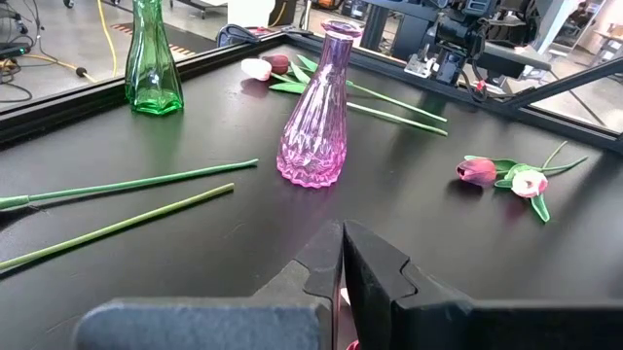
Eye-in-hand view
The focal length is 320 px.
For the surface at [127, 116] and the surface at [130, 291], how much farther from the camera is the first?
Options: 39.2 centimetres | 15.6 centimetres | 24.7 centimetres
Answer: 15.6 centimetres
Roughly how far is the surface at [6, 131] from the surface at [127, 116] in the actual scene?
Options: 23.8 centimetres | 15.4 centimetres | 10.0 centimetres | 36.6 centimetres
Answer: 10.0 centimetres
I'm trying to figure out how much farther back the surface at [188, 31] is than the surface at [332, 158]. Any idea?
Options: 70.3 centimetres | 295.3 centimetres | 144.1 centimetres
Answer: 295.3 centimetres
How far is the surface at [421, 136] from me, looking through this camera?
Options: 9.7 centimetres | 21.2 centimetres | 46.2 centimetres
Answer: 46.2 centimetres
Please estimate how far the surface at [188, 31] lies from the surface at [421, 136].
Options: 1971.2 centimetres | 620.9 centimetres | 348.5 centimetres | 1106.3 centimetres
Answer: 348.5 centimetres
